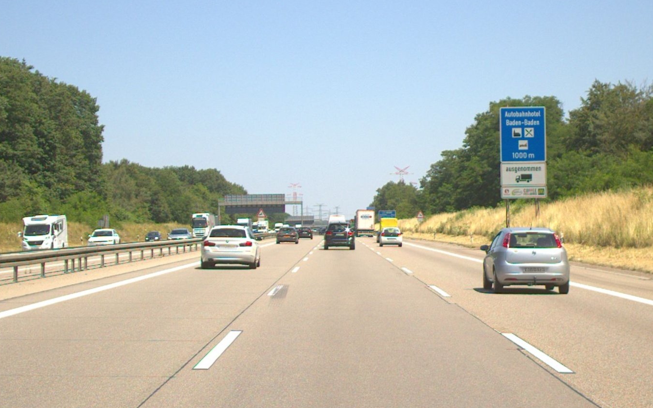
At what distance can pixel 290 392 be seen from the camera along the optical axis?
14957 mm

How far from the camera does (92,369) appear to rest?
17.2 m

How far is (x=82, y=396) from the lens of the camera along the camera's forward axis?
1447cm

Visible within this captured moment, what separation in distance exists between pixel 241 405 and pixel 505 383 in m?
3.04

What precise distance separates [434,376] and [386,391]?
1.66m

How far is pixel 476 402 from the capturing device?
556 inches

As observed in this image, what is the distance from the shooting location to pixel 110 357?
61.0 feet

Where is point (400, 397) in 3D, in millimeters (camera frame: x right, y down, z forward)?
(649, 1703, 14585)

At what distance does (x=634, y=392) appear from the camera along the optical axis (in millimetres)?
15179

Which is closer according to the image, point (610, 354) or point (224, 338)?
point (610, 354)

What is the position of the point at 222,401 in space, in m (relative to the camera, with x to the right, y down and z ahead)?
(-0.90, 1.69, 14.21)

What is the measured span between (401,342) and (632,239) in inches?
2040

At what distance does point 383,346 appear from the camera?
67.7ft

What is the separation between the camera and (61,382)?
51.4 feet

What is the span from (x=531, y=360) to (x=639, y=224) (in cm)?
5393

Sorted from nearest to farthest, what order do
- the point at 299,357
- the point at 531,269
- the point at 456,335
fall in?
1. the point at 299,357
2. the point at 456,335
3. the point at 531,269

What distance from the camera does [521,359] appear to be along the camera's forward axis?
18.8 meters

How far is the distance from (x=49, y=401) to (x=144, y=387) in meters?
1.31

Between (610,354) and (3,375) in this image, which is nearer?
(3,375)

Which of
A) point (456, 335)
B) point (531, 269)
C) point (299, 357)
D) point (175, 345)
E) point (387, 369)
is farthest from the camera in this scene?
point (531, 269)

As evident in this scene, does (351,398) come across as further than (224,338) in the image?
No

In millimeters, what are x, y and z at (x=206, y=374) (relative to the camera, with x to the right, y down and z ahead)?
(-1211, 1703, 16627)

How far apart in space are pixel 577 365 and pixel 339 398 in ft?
14.3
